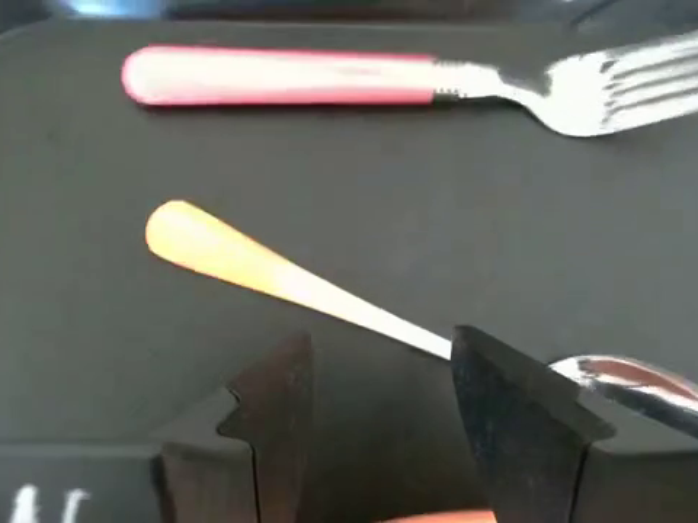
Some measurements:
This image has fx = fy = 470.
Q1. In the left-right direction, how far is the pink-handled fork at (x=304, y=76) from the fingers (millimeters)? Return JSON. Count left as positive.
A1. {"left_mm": 20}

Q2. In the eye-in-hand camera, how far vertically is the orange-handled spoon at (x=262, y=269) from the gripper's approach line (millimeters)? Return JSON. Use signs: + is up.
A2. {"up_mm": 5}

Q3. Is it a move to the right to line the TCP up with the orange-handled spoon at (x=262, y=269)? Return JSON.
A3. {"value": false}

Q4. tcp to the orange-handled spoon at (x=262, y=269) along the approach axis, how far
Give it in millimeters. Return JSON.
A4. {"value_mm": 32}

